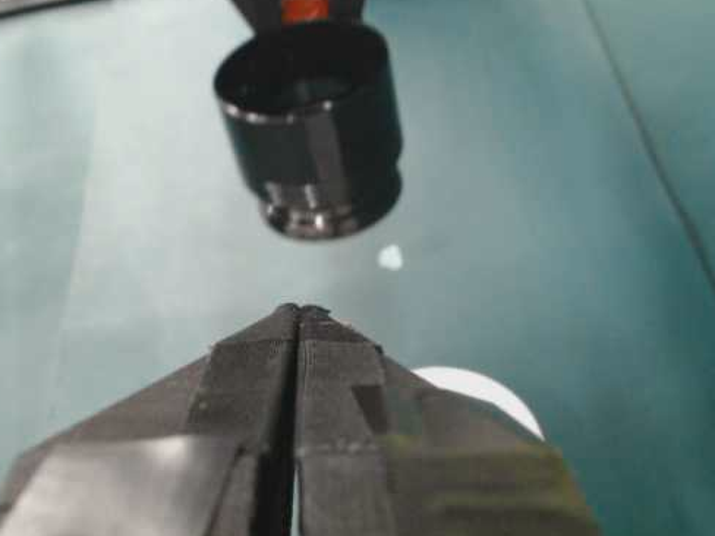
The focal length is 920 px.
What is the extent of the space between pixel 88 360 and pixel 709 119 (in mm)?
371

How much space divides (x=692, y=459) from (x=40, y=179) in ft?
1.456

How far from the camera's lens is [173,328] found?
48.7 cm

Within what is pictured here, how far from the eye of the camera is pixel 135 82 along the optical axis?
677 millimetres

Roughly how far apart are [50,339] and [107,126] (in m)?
0.197

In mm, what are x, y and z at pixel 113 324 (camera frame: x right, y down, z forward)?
(-133, 31, 498)

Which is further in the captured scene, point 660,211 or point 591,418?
point 660,211

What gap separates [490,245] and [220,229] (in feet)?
0.519

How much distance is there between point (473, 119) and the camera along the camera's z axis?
22.42 inches

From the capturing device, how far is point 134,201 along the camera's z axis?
57.4 centimetres

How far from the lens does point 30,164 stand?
62.7 cm

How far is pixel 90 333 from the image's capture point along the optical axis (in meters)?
0.497

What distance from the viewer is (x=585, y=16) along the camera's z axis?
2.062 feet

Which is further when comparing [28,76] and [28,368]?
[28,76]

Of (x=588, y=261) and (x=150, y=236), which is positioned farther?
(x=150, y=236)

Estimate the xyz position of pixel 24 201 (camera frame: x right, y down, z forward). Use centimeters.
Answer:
(-21.7, -4.4, 59.8)

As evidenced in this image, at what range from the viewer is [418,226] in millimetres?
509

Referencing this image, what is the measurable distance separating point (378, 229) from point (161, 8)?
0.348 meters

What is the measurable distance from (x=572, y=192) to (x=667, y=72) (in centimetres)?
12.4

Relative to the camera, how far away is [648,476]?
374 mm

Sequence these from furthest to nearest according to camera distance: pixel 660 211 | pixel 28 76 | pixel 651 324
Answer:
pixel 28 76, pixel 660 211, pixel 651 324

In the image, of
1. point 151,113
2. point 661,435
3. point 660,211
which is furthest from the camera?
point 151,113

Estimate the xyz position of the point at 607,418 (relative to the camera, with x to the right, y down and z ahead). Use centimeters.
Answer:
(10.9, 6.5, 39.7)
